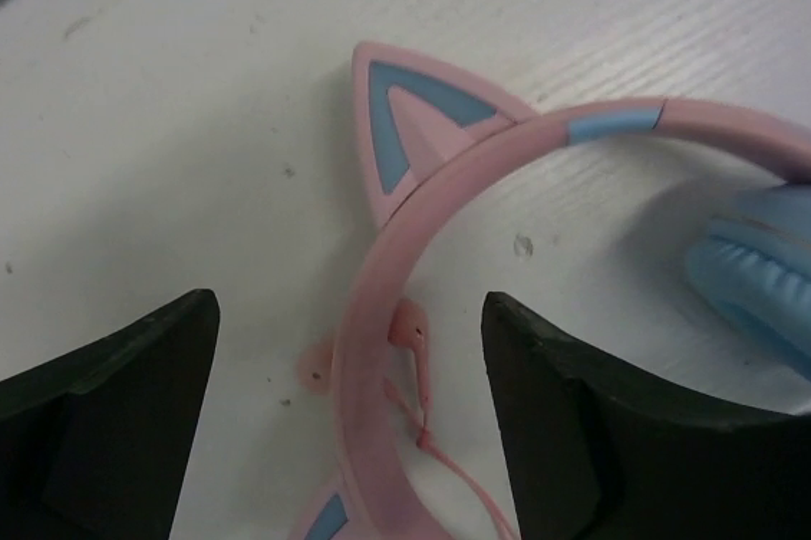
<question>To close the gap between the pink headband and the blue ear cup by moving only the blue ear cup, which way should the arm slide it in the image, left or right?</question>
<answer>Left</answer>
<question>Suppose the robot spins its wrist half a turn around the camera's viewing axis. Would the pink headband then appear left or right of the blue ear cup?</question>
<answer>Right</answer>
